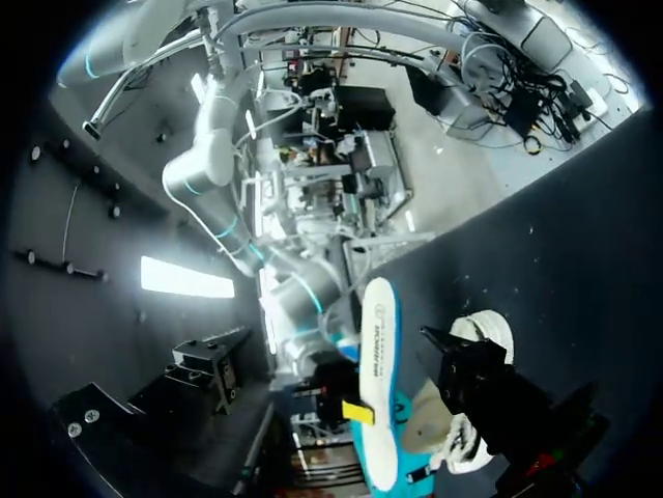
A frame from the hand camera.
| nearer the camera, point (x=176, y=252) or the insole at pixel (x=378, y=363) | The insole at pixel (x=378, y=363). |
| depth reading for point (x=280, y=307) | 1.3 feet. |
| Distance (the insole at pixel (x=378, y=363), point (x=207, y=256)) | 13.4 feet. |
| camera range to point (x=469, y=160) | 3.3 feet. |
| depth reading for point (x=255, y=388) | 13.2 feet. |
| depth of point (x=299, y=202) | 13.8 feet. |
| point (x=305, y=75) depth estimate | 9.6 feet. |
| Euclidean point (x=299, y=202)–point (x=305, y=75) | 8.3 feet. |
